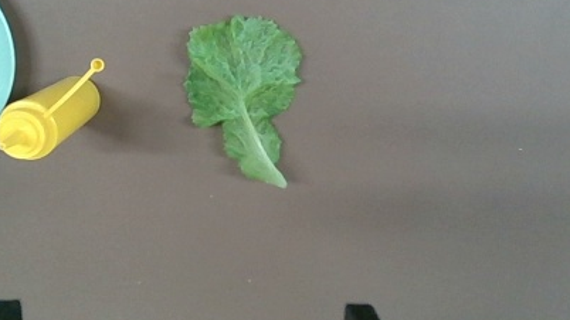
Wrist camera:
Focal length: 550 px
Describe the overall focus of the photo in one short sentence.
The photo is slightly soft and a little grainy.
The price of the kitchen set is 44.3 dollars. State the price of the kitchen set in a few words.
44.3 dollars
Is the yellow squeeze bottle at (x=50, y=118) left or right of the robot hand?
left
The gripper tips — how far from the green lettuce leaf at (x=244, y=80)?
I'd put it at 38.0 cm.
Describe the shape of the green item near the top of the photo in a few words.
Broad and ruffled, narrowing to a stem
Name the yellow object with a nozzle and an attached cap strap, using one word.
Bottle
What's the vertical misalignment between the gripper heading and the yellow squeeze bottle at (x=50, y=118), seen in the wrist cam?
Jog 2.9 cm up.
